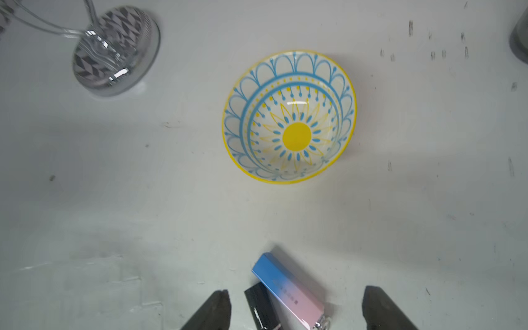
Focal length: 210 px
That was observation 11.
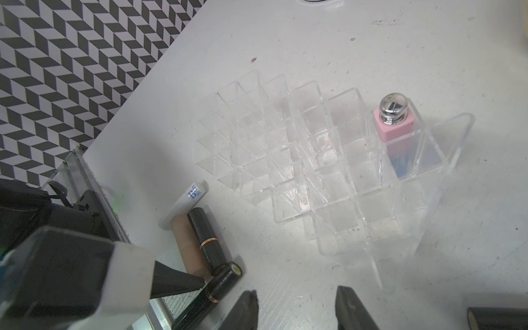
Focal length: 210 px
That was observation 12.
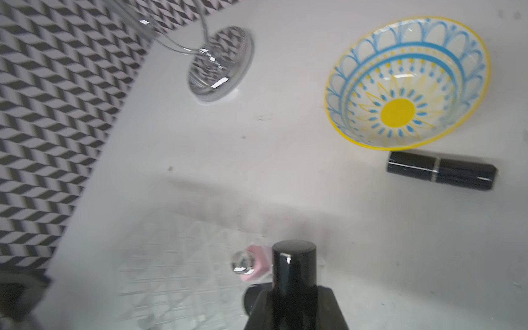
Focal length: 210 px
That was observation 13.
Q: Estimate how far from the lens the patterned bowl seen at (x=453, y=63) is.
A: 6.3 inches
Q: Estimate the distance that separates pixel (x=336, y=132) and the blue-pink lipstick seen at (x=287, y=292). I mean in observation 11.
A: 5.5 inches
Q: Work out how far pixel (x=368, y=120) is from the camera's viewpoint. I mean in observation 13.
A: 8.1 inches
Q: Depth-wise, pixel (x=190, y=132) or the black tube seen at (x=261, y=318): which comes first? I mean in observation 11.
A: the black tube seen at (x=261, y=318)
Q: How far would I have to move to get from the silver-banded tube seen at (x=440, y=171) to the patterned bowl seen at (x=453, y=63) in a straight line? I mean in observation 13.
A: 3.3 inches
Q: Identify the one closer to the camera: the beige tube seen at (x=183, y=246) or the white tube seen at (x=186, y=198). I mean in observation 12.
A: the beige tube
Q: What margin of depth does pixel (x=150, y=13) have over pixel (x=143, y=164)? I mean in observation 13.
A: 7.1 inches
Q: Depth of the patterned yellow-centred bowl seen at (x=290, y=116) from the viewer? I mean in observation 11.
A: 8.8 inches
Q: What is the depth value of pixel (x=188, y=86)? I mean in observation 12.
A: 16.5 inches
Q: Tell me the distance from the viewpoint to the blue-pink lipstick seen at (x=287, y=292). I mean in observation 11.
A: 6.9 inches
